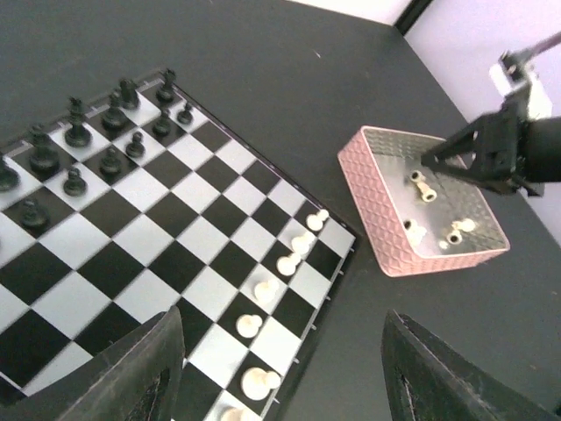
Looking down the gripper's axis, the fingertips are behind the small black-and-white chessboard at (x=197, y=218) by 18.2cm.
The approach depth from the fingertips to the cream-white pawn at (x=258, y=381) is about 8.7cm.
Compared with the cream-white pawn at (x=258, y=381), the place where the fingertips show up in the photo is higher.
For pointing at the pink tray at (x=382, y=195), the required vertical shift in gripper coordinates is down.
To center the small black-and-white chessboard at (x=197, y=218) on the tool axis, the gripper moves 7.3cm to the left and 5.7cm down.
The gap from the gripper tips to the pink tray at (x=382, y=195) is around 29.1cm.
